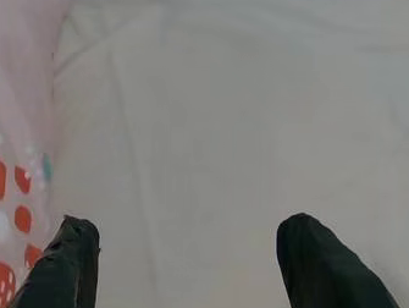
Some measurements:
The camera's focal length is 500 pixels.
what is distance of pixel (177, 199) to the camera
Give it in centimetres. It's roughly 45.8 cm from the lens.
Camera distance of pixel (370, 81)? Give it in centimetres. 56.6 cm.
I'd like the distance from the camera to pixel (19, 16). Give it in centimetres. Maybe 48.7 cm.
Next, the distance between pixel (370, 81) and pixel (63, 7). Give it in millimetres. Close to 374 mm.
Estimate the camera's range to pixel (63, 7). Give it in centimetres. Looks like 62.4 cm.
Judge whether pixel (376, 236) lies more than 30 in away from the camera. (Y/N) N
